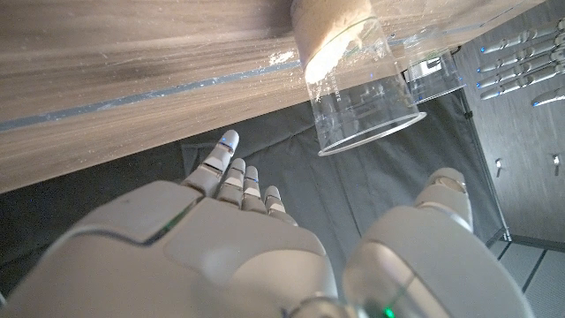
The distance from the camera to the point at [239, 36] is 18 cm.
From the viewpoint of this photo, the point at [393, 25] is 31 cm away.
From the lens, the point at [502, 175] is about 167 cm away.
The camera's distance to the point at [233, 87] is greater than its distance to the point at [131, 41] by 15 cm.
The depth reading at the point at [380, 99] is 15 cm.
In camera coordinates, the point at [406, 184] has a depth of 77 cm.
